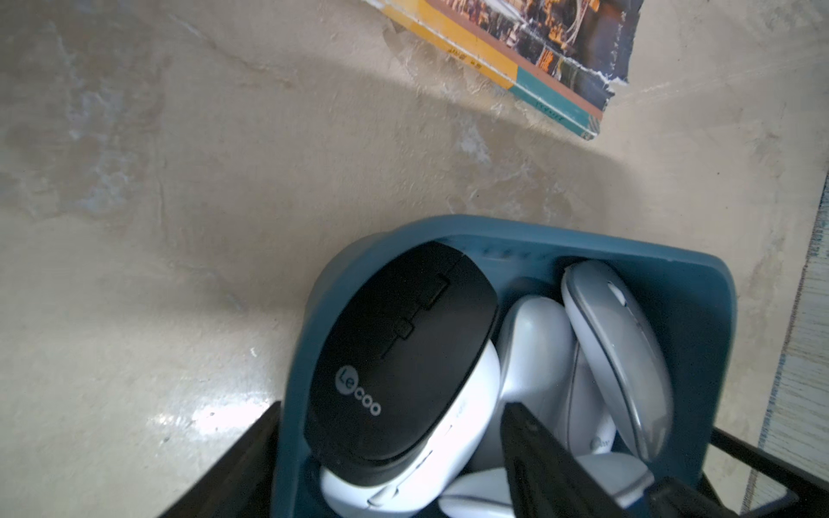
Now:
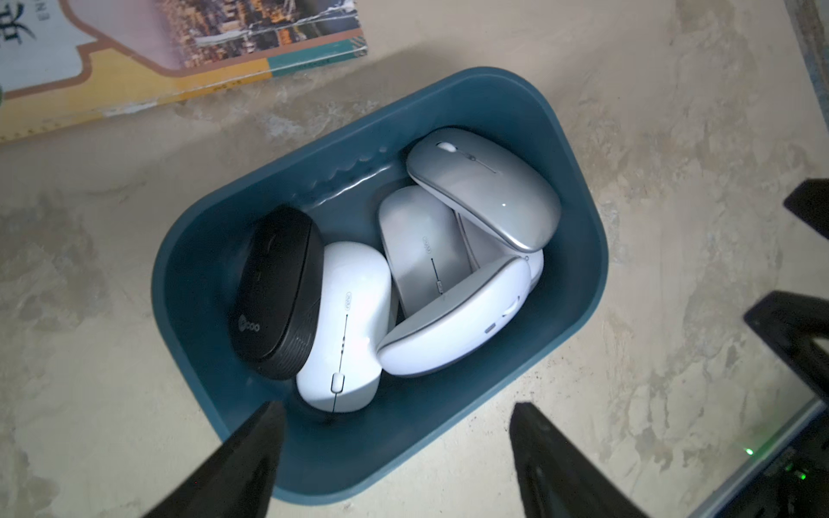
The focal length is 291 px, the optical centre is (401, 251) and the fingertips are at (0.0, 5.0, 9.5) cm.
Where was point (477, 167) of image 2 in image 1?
[639, 340]
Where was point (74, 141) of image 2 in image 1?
out of view
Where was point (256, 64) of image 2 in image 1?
[506, 63]
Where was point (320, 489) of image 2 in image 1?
out of view
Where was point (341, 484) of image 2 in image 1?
out of view
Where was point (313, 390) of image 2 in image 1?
[343, 487]
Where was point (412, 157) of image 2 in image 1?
[578, 278]
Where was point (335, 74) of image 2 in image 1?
[548, 131]
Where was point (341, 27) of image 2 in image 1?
[590, 97]
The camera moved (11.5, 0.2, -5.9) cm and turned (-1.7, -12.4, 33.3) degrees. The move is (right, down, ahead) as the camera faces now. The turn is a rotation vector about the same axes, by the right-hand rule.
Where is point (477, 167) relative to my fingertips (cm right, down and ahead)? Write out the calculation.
Match in image 1: (639, 340)
Lens distortion: small
With the camera's turn undone = (639, 340) rotated by (1.7, 12.4, -33.3) degrees = (778, 150)
Disparity in x = 778 - 477 = 301 px
Pixels from centre = 778 - 401 = 377 px
Depth = (focal length * move right - pixels from centre * move ahead) / disparity = (291 * 11.5 - 377 * (-5.9)) / 301 = (3346.5 - (-2224.3)) / 301 = 5570.8 / 301 = 18.5 cm
Right of the camera ≈ 4.9 cm
Down from the camera ≈ -5.0 cm
Offset = (right, down, depth) - fingertips = (4.9, -5.0, 18.5) - (0.0, 5.0, 9.5) = (4.9, -10.0, 9.0) cm
Between the fingers? no
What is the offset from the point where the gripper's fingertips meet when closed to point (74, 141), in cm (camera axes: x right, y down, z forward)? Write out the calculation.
Match in image 1: out of view, so can't triangulate
Estimated depth ≈ 17.5 cm
Right of the camera ≈ -19.8 cm
Down from the camera ≈ -6.2 cm
Offset = (right, down, depth) - fingertips = (-19.8, -6.2, 17.5) - (0.0, 5.0, 9.5) = (-19.8, -11.2, 8.0) cm
Between the fingers? no
